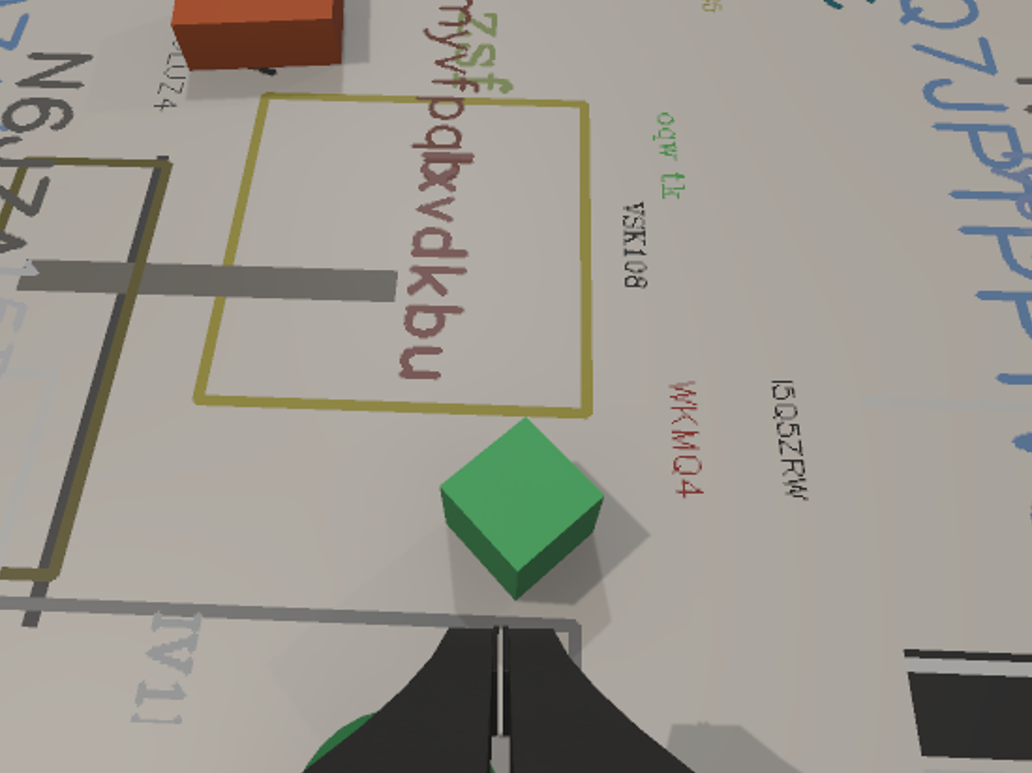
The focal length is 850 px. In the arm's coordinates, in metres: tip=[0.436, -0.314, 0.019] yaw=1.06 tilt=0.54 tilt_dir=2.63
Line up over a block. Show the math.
Block: pixel (520, 507)
Spot straight below the gripper: (500, 719)
Offset right in the picture ≈ 0.005 m
Offset up in the picture ≈ 0.045 m
Picture right, in the arm's axes = (cos(yaw), sin(yaw)) = (cos(1.06), sin(1.06)) = (0.489, 0.872)
Picture up, in the arm's axes = (-sin(yaw), cos(yaw)) = (-0.872, 0.489)
Move = offset right * picture right + offset up * picture up = 0.005 * (0.489, 0.872) + 0.045 * (-0.872, 0.489) = (-0.037, 0.026) m
Target = tip + move = (0.436, -0.314) + (-0.037, 0.026) = (0.399, -0.288) m
Length of the move = sqrt((-0.037)^2 + 0.026^2) = 0.045 m
Lined up already (within 0.02 m)? 0.045 >= 0.02, so no
